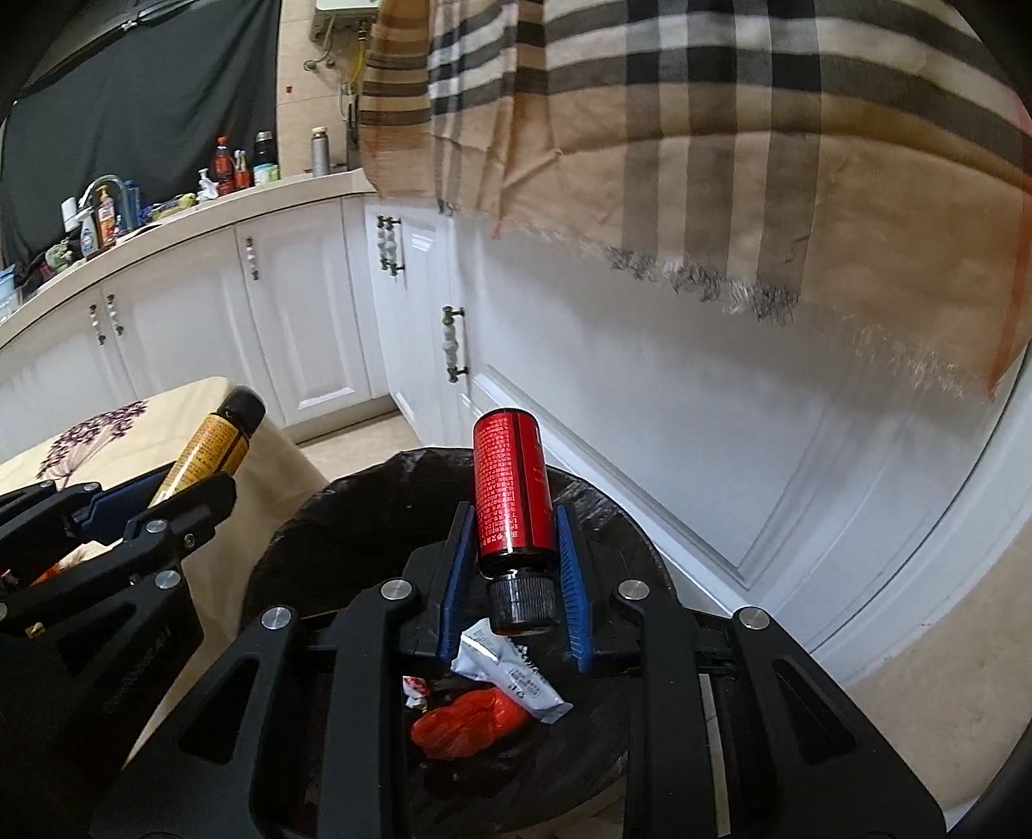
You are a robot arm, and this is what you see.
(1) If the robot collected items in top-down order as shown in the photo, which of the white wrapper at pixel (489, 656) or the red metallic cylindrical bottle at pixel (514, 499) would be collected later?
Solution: the white wrapper
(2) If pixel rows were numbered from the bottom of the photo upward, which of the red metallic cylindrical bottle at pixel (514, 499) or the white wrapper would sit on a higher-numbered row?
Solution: the red metallic cylindrical bottle
